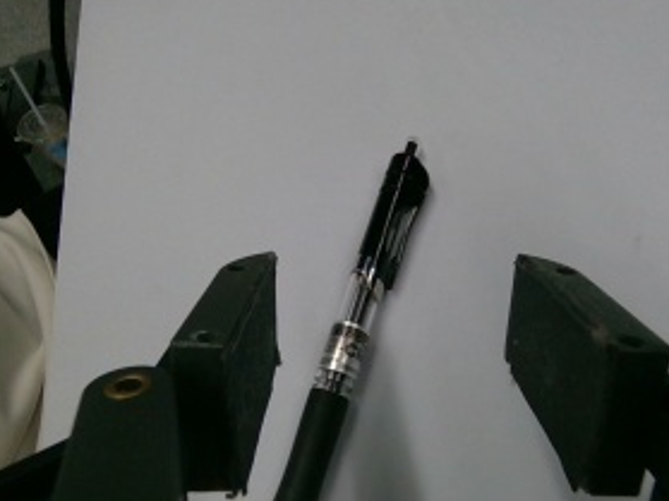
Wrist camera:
- So how far is point (380, 176) from point (358, 367)? I need it in inches.
- 2.9 in.
- Quick one: depth of the pen at pixel (363, 315)? I need it in inches.
- 6.3 in.
- how far is the pen at pixel (363, 315) from point (557, 37) in real life
I need it in inches.
- 5.9 in.
- Tell me if point (447, 92) is beyond 16 in from the camera. (Y/N)
- N.
- Give the 3D distance separating point (447, 92) and point (382, 44). I need it in inches.
- 1.6 in.
- How far does point (300, 339) sit from point (627, 332)? I need it in inches.
- 4.3 in.
